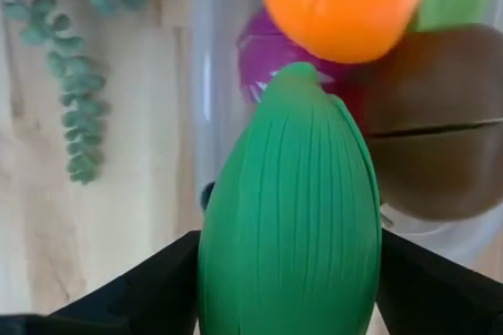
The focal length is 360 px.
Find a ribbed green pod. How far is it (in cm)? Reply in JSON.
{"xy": [289, 243], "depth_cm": 7.5}
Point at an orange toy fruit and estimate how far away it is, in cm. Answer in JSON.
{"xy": [343, 17], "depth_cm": 9.9}
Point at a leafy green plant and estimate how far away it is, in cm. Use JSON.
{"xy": [28, 6], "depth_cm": 15.4}
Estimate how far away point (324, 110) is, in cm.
8.5
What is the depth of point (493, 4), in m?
0.167
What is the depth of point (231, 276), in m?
0.077
